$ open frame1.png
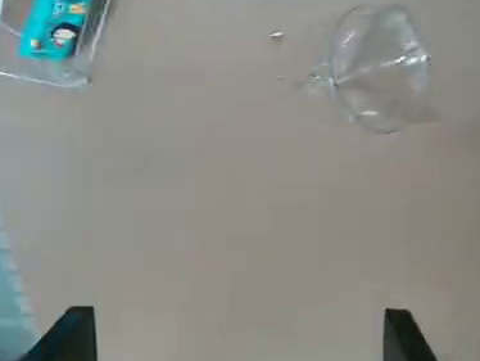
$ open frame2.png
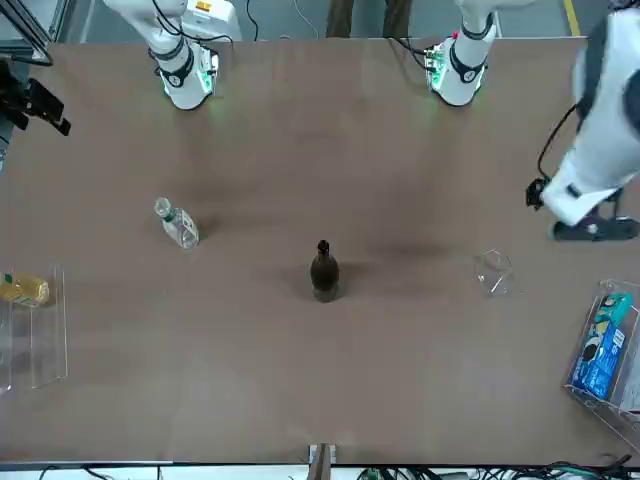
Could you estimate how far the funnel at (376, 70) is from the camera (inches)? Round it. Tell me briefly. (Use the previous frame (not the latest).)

19 inches from the camera.

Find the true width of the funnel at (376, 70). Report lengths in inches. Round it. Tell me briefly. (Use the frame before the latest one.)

4 inches or so.

